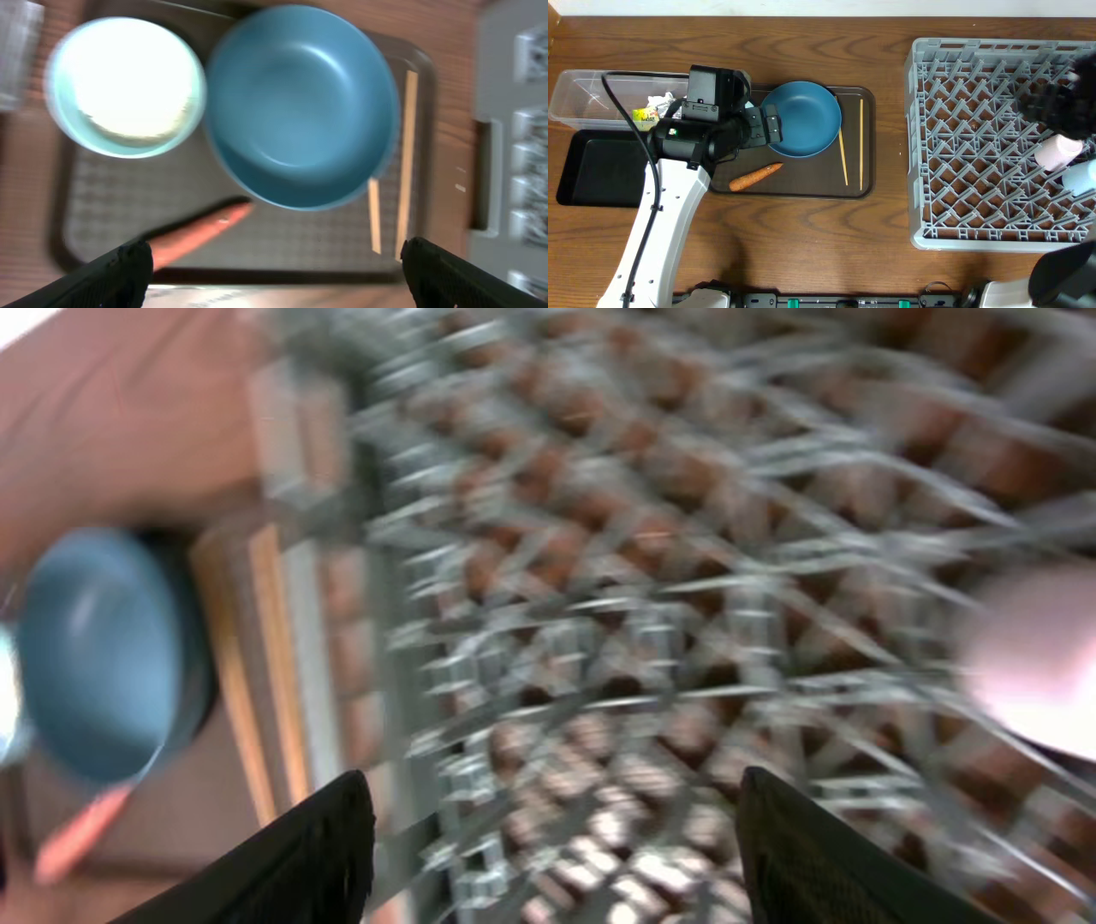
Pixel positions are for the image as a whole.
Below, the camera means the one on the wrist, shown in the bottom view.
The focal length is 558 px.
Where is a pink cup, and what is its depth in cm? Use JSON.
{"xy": [1036, 657], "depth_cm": 23.0}
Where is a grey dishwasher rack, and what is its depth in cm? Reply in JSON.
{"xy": [688, 616], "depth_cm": 29.1}
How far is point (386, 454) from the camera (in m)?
0.354
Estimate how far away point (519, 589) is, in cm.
32.7
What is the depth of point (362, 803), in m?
0.096
